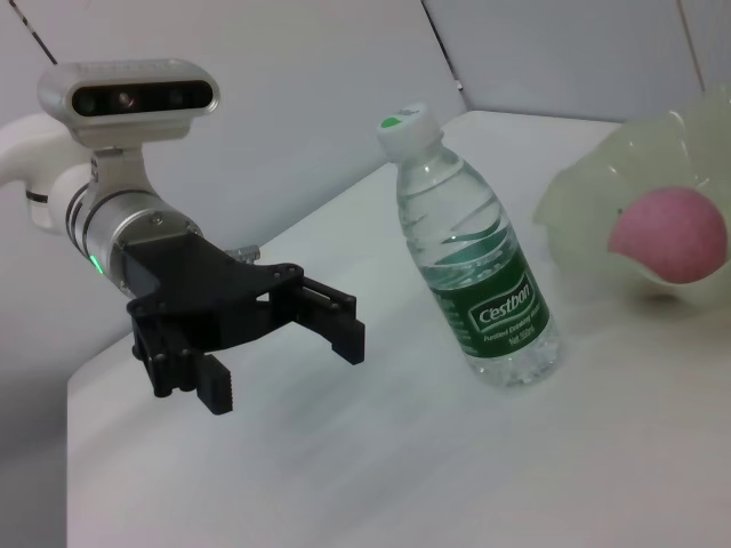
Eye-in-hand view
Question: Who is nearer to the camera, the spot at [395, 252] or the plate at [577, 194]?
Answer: plate at [577, 194]

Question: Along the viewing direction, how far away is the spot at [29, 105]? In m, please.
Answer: 0.723

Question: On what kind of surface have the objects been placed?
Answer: The objects have been placed on a plain white tabletop.

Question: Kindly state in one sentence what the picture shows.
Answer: The picture shows a robotic gripper beside a bottle of Cestbon drinking water and a pale green dish containing a pink object.

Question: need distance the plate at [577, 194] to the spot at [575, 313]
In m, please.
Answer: 0.090

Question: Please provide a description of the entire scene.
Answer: A robotic arm with a black two-fingered gripper and a silver camera mounted on it extends from the left over a white surface. A clear plastic water bottle with a green label and a white cap stands near the centre. On the right, a pale green, translucent dish holds a round pink object, and pale walls form the background.

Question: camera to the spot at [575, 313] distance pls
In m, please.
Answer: 0.458

